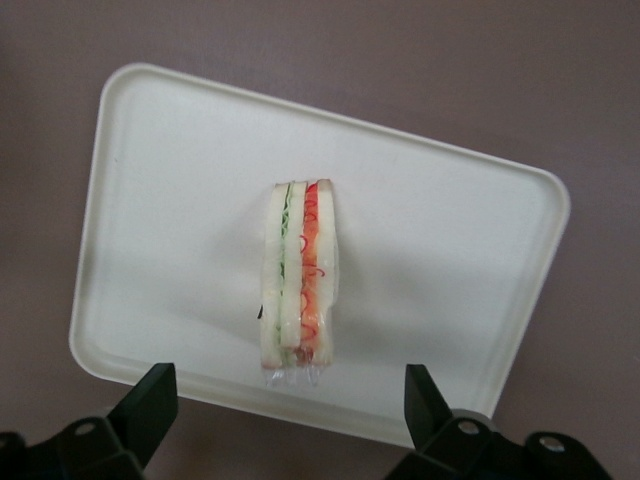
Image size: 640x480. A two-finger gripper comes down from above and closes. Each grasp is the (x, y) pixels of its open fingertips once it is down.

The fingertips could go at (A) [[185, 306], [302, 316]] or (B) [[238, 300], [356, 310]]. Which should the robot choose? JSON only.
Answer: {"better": "B", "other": "finger_hits_object"}

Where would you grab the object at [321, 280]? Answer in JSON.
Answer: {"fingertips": [[231, 284], [365, 305]]}

